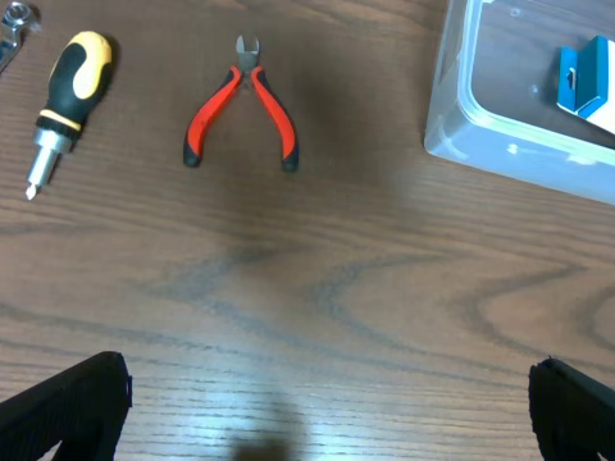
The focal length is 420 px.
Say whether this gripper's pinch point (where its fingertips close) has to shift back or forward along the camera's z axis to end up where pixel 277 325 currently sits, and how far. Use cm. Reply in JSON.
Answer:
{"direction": "forward", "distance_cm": 19.9}

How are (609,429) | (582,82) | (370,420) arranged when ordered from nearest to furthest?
(609,429) → (370,420) → (582,82)

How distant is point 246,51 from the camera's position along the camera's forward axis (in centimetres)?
32.1

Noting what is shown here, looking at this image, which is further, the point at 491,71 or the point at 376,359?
the point at 491,71

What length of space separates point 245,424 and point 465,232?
211 millimetres

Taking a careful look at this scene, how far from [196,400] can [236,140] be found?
18.4cm

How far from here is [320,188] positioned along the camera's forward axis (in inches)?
12.23

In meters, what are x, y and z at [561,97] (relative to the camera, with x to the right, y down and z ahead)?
(0.203, -0.106, 0.318)

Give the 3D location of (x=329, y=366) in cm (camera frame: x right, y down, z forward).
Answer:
(1.6, 9.6, 29.2)

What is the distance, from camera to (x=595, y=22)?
0.346 metres

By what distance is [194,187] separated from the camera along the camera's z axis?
0.304 metres

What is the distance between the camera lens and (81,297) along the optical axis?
11.30 inches

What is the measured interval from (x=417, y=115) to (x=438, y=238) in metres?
0.099

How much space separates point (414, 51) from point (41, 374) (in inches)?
14.05

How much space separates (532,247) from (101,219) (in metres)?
0.320

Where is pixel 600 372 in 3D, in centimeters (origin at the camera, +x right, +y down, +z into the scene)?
(22.8, 11.0, 30.7)

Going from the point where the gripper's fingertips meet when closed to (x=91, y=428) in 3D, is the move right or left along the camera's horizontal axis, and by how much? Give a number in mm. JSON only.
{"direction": "left", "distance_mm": 48}

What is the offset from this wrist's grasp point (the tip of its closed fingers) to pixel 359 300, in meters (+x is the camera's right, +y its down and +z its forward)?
(0.033, 0.017, 0.206)

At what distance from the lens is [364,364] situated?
294 mm

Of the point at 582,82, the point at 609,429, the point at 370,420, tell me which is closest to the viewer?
the point at 609,429

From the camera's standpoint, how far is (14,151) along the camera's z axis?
0.978ft

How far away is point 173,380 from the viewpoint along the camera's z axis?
284 millimetres

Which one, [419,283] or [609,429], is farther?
[419,283]

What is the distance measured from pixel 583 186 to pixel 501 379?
15.9cm

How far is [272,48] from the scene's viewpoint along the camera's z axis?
1.062 feet

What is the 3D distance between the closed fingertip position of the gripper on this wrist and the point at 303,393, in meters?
0.209
